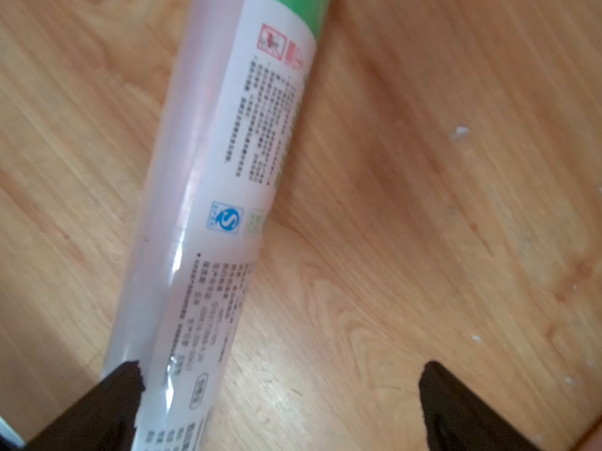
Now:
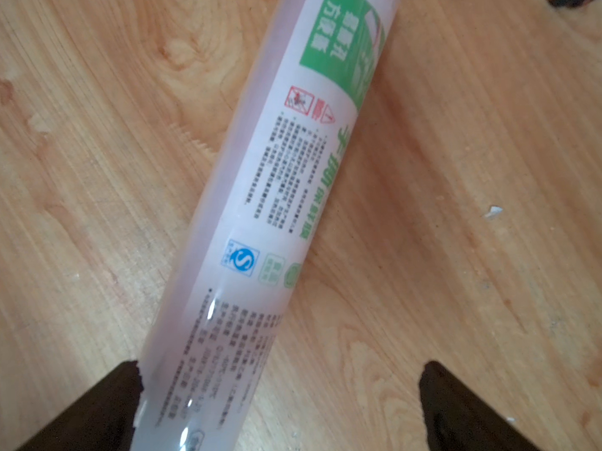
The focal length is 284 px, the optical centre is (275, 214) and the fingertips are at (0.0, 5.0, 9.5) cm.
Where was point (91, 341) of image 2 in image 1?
[55, 300]
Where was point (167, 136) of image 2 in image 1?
[96, 82]
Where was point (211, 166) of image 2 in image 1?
[154, 114]
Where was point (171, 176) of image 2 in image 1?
[108, 127]
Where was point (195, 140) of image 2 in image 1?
[127, 84]
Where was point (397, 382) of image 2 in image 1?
[362, 313]
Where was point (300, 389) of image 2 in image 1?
[266, 327]
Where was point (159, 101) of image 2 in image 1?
[81, 43]
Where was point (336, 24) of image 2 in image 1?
out of view
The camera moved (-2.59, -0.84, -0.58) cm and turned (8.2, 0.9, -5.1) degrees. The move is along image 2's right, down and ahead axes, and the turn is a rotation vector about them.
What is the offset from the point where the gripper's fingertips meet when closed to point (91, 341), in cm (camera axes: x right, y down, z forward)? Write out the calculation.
Match in image 1: (55, 300)
Lens distortion: small
Corrected for the turn = (55, 300) rotated by (-8.2, -0.9, 5.1) degrees = (27, 326)
Disparity in x = 27 - 91 = -64 px
Pixels from centre = 27 - 275 = -248 px
Depth = (focal length · move right - pixels from centre · move ahead) / disparity = (284 · (-2.59) - (-248) · (-0.58)) / (-64) = (-735.56 - 143.84) / (-64) = -879.4 / (-64) = 13.7 cm
Right of the camera ≈ -8.8 cm
Down from the camera ≈ 5.8 cm
Offset = (right, down, depth) - fingertips = (-8.8, 5.8, 13.7) - (0.0, 5.0, 9.5) = (-8.8, 0.8, 4.2) cm
Between the fingers? no
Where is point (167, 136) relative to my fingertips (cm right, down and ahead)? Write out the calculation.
Match in image 1: (96, 82)
Lens distortion: small
Corrected for the turn = (96, 82) rotated by (-8.2, -0.9, 5.1) degrees = (110, 113)
Disparity in x = 110 - 167 = -57 px
Pixels from centre = 110 - 275 = -165 px
Depth = (focal length · move right - pixels from centre · move ahead) / disparity = (284 · (-2.59) - (-165) · (-0.58)) / (-57) = (-735.56 - 95.7) / (-57) = -831.26 / (-57) = 14.6 cm
Right of the camera ≈ -5.5 cm
Down from the camera ≈ -3.8 cm
Offset = (right, down, depth) - fingertips = (-5.5, -3.8, 14.6) - (0.0, 5.0, 9.5) = (-5.5, -8.8, 5.1) cm
Between the fingers? no
